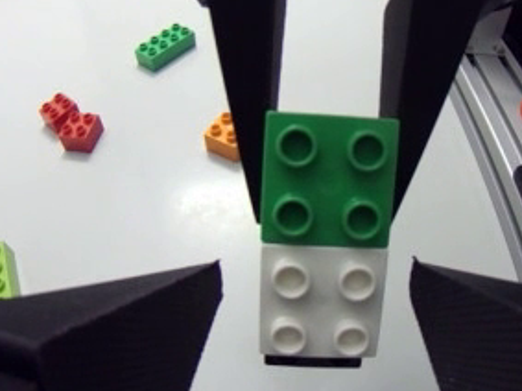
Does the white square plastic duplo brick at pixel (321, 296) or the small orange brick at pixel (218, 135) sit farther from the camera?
small orange brick
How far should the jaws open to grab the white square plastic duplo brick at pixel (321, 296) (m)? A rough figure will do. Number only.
0.03
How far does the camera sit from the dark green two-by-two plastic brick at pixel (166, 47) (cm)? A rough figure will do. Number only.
41
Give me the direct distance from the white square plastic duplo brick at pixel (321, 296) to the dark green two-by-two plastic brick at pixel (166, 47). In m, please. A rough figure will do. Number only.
0.39
